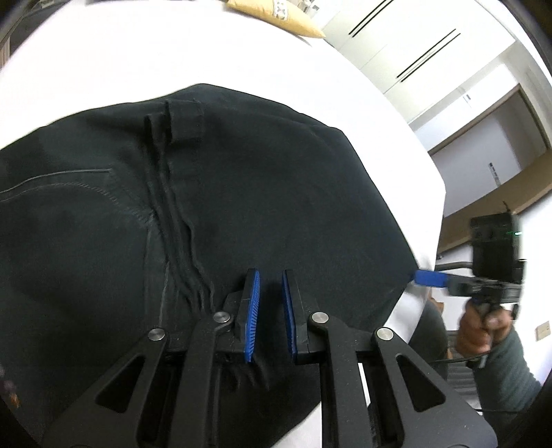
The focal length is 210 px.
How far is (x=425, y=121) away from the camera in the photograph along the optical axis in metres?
1.963

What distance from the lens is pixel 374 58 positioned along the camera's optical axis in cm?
177.6

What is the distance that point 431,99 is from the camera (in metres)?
1.645

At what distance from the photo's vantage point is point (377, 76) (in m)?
1.891

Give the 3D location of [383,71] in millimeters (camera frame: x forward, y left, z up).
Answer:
(1823, -1362, 1854)

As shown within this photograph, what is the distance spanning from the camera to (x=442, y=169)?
200.1 centimetres

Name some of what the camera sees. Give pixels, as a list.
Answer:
- yellow pillow (276,13)
- white bed (172,58)

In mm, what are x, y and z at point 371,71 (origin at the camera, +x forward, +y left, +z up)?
(1897, -1235, 1877)

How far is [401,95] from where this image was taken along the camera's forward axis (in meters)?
1.856

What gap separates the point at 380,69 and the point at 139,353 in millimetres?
2957

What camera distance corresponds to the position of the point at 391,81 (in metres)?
1.836

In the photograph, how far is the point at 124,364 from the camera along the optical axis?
49mm
